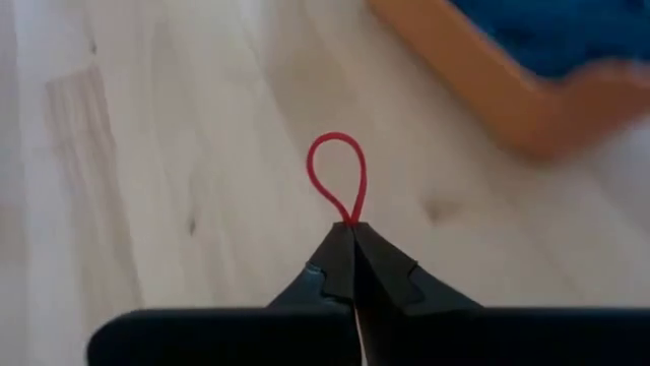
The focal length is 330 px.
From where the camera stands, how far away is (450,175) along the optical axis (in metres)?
0.18

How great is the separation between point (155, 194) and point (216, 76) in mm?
83

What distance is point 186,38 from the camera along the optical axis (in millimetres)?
224

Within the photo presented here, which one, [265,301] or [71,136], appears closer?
[265,301]

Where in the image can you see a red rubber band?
[337, 176]

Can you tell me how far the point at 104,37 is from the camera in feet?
0.74

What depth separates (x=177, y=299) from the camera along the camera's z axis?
0.15 meters

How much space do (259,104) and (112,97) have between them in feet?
0.30

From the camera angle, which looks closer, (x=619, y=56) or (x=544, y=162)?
(x=619, y=56)

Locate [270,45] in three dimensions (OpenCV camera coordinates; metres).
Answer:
(-0.035, -0.091, 0.220)

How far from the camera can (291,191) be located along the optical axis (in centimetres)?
17.5

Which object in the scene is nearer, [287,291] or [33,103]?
[287,291]

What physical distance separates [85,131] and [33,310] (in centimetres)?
9.9

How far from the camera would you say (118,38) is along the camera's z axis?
0.738ft

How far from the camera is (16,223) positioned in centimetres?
17.0

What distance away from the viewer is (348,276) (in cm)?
6.8

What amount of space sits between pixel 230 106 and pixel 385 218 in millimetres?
113

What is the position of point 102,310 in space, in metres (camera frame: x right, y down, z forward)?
(-0.103, 0.060, 0.152)
